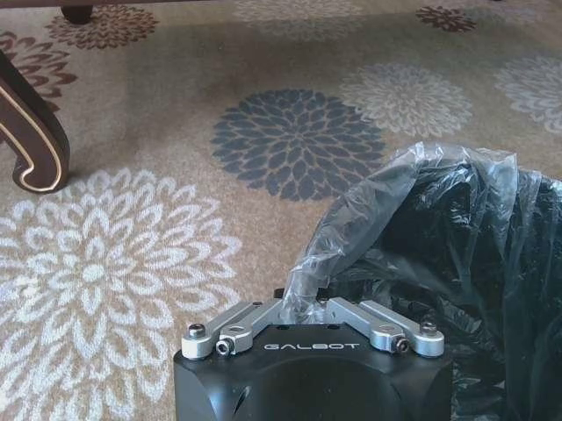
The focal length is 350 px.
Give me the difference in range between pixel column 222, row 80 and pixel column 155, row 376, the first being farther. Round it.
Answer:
44 centimetres.
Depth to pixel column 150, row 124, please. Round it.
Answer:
76 centimetres.
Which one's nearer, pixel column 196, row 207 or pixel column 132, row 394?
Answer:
Pixel column 132, row 394.
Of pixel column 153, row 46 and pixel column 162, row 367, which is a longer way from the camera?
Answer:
Pixel column 153, row 46.
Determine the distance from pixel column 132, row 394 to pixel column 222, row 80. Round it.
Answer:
73 centimetres.
